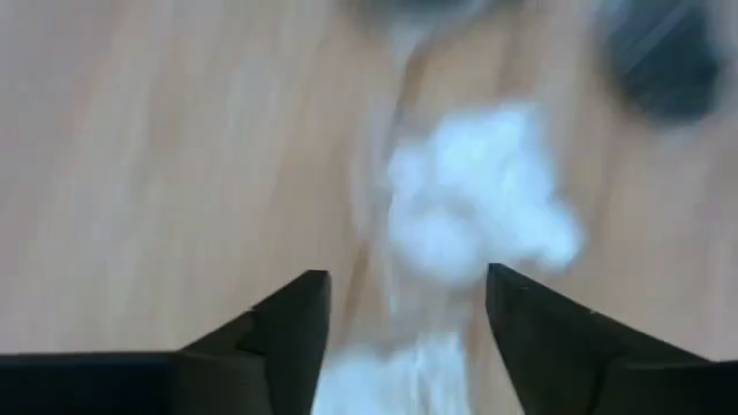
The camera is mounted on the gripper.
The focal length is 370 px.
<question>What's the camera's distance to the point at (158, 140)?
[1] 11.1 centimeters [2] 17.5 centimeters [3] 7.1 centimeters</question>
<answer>2</answer>
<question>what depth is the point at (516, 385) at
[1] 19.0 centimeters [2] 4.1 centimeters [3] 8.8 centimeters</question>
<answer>3</answer>
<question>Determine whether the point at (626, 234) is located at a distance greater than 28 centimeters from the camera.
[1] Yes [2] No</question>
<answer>2</answer>
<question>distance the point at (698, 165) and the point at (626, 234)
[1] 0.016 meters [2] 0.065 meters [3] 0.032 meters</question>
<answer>2</answer>
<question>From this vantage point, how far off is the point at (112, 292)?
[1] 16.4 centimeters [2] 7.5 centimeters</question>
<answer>1</answer>
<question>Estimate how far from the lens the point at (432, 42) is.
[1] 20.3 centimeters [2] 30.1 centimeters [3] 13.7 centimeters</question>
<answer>1</answer>
